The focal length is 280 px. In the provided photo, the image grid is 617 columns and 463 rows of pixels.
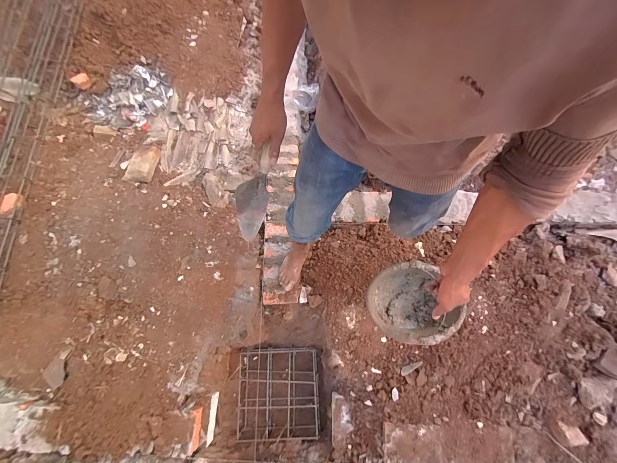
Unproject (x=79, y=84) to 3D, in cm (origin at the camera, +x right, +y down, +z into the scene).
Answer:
(-119.8, -77.1, 144.1)

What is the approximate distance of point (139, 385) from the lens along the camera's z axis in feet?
3.543

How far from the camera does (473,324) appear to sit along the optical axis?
108.4 centimetres

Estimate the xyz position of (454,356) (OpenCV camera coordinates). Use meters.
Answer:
(0.558, 0.479, 1.051)

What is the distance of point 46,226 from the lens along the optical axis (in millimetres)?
1142

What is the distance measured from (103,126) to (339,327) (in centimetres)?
152.6

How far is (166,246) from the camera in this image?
3.735 feet

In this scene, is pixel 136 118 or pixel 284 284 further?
pixel 136 118

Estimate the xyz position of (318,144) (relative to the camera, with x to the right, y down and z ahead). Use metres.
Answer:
(0.024, -0.197, 0.628)

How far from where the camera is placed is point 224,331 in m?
1.103

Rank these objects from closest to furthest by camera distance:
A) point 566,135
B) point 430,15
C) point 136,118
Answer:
point 430,15, point 566,135, point 136,118

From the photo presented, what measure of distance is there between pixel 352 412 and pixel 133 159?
1.489 meters

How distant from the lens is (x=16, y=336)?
1.110 meters

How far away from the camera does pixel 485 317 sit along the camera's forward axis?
3.571ft

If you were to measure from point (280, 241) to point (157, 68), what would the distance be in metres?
1.135

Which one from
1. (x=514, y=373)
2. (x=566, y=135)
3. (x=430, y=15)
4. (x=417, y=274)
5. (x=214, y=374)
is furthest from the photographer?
(x=214, y=374)

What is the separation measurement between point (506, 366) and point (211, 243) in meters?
1.254

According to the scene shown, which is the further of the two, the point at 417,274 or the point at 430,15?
the point at 417,274

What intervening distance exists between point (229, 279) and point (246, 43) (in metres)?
1.291

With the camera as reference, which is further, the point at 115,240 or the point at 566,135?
the point at 115,240

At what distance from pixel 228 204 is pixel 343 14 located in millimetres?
1068

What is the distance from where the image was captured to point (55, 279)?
111.0 centimetres

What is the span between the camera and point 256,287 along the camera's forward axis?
1247 mm
